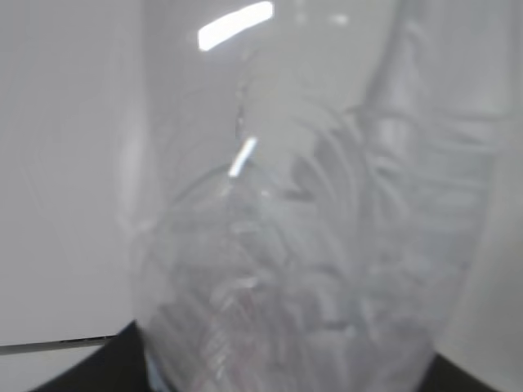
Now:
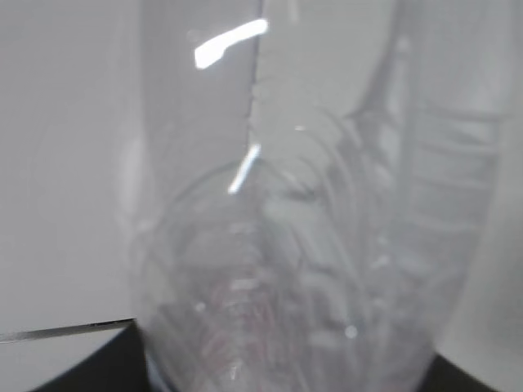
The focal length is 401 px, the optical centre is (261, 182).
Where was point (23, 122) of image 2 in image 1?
[3, 132]
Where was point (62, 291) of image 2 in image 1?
[32, 306]
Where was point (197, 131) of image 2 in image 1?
[179, 149]
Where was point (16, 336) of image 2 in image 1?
out of view
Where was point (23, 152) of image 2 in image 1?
[1, 162]
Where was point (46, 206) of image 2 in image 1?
[21, 217]
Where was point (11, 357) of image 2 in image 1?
out of view
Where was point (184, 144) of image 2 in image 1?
[166, 161]
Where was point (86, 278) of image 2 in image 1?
[57, 292]
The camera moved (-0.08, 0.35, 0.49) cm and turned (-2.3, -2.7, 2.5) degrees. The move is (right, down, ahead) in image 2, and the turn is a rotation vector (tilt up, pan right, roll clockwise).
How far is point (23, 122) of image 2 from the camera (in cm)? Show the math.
Match in image 1: (3, 132)
Lens distortion: small
Corrected for the turn = (3, 132) rotated by (2.3, 2.7, -2.5) degrees = (26, 128)
Shift in y = 128 - 122 = 6 px, too small to triangulate
Depth ~ 30.3 cm
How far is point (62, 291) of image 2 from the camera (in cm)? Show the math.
Match in image 1: (32, 306)
Lens distortion: small
Corrected for the turn = (32, 306) rotated by (2.3, 2.7, -2.5) degrees = (64, 295)
Shift in y = 295 - 291 = 4 px, too small to triangulate
Depth ~ 30.6 cm
